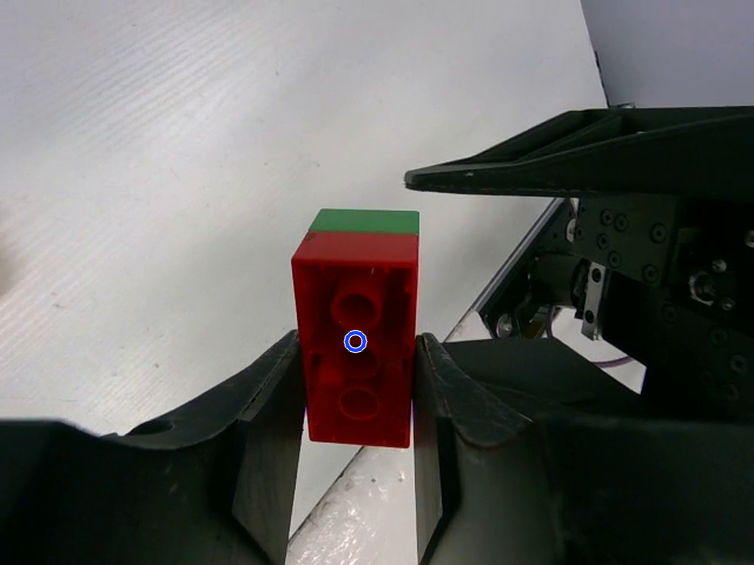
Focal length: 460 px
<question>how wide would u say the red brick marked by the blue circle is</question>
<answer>roughly 1.2 in</answer>
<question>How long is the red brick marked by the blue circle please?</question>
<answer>roughly 2.8 in</answer>
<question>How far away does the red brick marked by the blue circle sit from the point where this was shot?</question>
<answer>roughly 4.9 in</answer>
